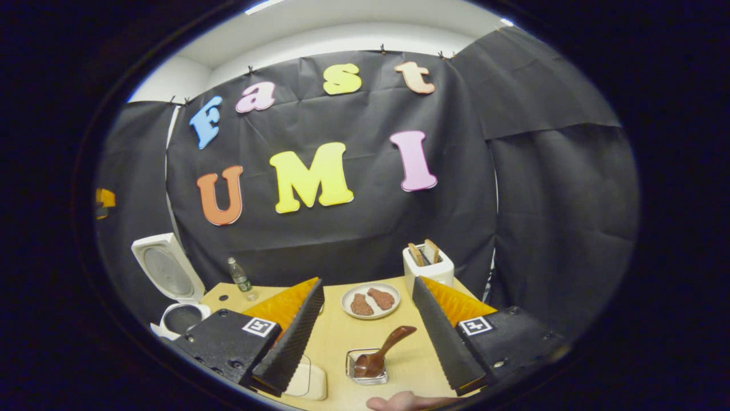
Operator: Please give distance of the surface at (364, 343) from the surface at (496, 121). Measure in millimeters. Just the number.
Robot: 1205
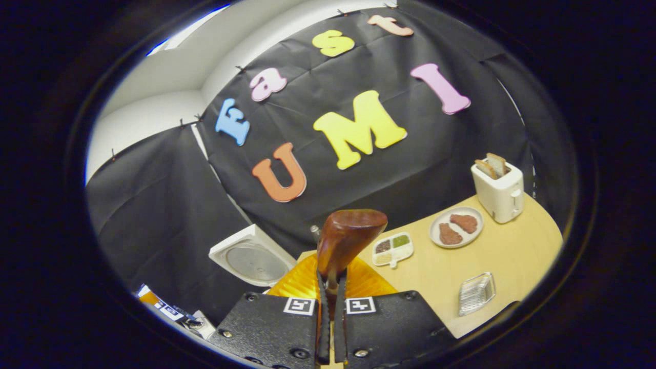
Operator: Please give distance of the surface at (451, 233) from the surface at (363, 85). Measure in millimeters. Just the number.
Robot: 811
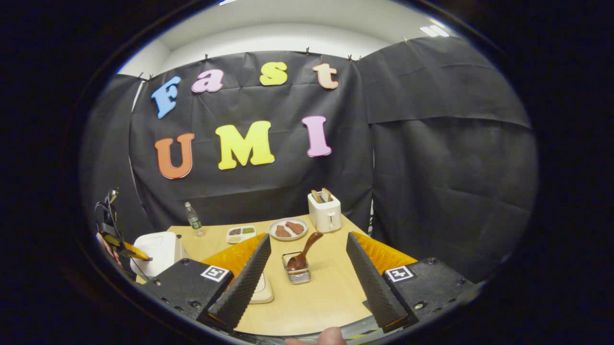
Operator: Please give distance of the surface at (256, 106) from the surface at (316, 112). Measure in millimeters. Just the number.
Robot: 424
